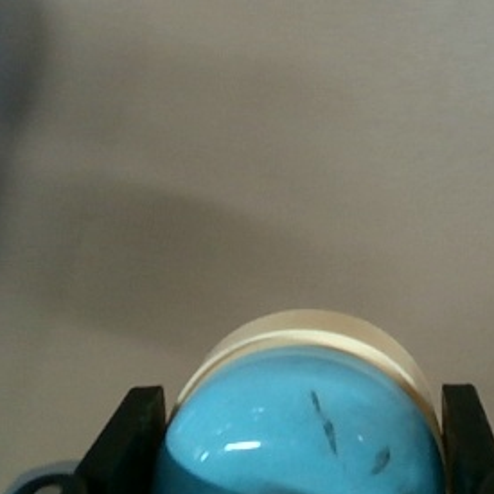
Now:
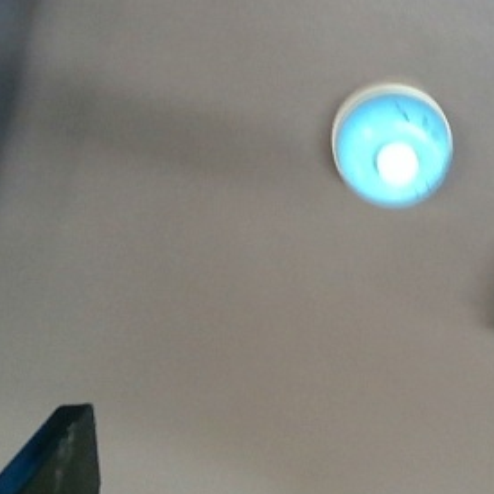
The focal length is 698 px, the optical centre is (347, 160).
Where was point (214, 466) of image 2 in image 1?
out of view
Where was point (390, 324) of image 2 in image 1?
out of view
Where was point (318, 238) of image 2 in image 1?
hidden
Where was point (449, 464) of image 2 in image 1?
out of view
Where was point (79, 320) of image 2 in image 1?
out of view
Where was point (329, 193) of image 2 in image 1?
hidden
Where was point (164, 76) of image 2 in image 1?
[175, 194]
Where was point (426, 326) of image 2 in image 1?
out of view
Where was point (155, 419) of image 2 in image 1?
out of view
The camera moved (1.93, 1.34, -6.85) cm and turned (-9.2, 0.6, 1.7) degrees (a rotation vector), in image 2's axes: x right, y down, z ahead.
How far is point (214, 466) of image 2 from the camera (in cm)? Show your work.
Same point in image 1: out of view, so can't triangulate
Depth by eye: about 44.5 cm
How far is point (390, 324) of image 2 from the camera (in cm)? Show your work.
Same point in image 1: out of view, so can't triangulate
Depth by eye: about 41.8 cm
